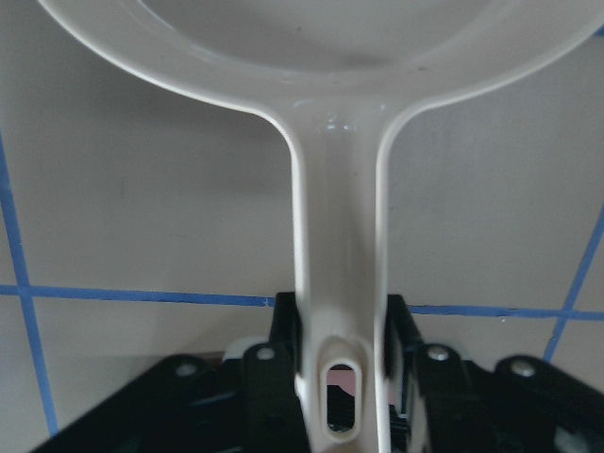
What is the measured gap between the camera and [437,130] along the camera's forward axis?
0.328 meters

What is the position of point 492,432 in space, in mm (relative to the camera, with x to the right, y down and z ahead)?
(34, 38, 79)

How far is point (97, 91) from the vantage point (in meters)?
0.295

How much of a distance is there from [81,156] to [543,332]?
0.412 m

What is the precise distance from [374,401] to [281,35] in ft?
0.481

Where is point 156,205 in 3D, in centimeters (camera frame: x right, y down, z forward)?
(-11.2, -1.5, 32.6)

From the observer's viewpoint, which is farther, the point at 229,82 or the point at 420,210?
the point at 420,210

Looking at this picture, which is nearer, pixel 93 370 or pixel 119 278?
pixel 119 278

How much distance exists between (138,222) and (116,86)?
98 millimetres

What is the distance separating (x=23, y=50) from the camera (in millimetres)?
285

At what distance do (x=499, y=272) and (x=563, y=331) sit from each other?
0.096 meters

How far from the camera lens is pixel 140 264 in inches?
13.51

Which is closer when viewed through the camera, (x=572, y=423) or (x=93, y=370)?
(x=572, y=423)

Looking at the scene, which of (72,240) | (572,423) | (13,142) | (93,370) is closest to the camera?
(572,423)

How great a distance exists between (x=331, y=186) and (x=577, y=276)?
338 mm

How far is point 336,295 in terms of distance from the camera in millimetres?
144

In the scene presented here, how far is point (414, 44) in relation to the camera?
179 millimetres

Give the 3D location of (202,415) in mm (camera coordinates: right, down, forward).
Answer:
(-24, 43, 99)

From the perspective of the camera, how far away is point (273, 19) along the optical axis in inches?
7.14

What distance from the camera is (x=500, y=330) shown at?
39.1 centimetres

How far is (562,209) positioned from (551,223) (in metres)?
0.014

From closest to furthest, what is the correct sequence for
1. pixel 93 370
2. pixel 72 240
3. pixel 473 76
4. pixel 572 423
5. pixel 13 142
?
pixel 572 423 → pixel 473 76 → pixel 13 142 → pixel 72 240 → pixel 93 370

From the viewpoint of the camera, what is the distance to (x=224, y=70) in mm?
166
